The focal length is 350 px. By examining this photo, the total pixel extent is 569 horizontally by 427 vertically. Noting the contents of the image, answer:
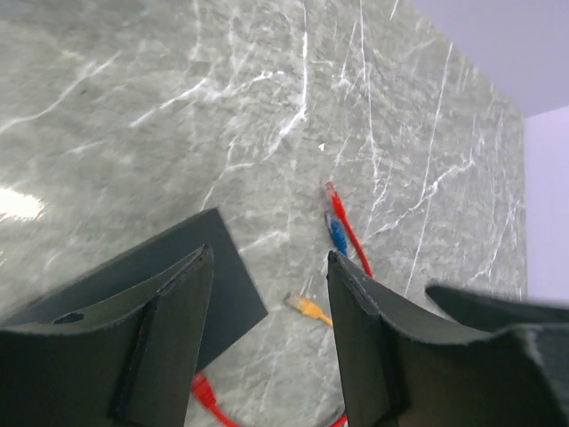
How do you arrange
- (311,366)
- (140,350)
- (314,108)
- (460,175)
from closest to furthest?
(140,350) → (311,366) → (314,108) → (460,175)

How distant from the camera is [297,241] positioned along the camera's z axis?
13.67 inches

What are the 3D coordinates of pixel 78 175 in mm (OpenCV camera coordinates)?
(-140, -27, 236)

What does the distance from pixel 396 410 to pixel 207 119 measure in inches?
10.82

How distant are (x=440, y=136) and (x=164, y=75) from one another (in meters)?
0.430

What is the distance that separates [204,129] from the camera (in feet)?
0.974

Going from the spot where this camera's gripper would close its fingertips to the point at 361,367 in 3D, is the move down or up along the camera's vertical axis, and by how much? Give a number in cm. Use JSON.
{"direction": "down", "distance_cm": 2.1}

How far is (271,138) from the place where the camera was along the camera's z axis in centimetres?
33.9

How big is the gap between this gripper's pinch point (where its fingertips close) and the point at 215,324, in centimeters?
13.5

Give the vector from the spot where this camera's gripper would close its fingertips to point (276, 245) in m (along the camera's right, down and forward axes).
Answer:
(-0.001, 0.011, 0.182)

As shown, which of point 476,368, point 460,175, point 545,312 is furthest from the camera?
point 460,175

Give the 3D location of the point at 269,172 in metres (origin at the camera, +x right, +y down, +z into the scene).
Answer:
(-0.013, -0.042, 0.335)

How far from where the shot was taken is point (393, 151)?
46.1cm

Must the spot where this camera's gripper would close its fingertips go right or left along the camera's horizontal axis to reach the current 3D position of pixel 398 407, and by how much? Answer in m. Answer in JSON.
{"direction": "right", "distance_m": 0.028}

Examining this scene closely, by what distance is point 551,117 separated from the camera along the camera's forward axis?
767 millimetres

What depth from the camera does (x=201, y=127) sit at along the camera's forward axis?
29.5 centimetres

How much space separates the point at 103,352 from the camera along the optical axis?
0.202 ft

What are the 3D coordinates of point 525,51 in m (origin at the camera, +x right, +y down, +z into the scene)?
(0.424, -0.288, 0.601)

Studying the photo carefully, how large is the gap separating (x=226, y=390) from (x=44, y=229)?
0.605ft

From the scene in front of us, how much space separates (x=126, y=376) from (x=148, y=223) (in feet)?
0.672

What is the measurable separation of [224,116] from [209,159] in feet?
0.142

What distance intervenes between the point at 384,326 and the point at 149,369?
0.183 ft

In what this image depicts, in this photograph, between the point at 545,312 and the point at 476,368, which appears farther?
the point at 545,312

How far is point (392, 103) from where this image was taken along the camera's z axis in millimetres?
469

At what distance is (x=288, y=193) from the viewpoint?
13.63 inches

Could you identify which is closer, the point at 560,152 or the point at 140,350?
the point at 140,350

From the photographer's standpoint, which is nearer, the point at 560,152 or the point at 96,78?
the point at 96,78
